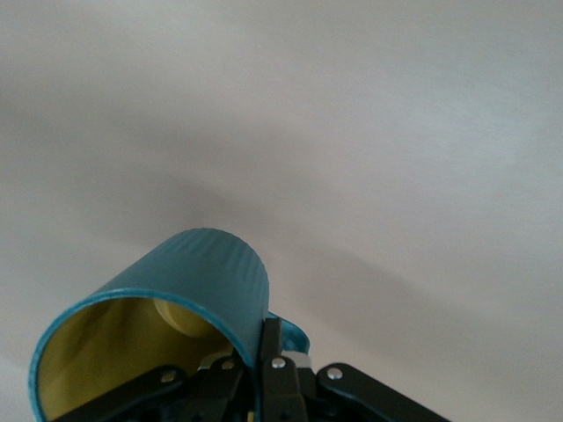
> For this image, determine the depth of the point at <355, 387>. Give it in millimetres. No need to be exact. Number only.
102
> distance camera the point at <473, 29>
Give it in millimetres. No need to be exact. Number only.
276
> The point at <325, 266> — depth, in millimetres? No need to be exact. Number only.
345
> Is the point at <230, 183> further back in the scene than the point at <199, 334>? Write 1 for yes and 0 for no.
1
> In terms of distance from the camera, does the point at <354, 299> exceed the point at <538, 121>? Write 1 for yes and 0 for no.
1
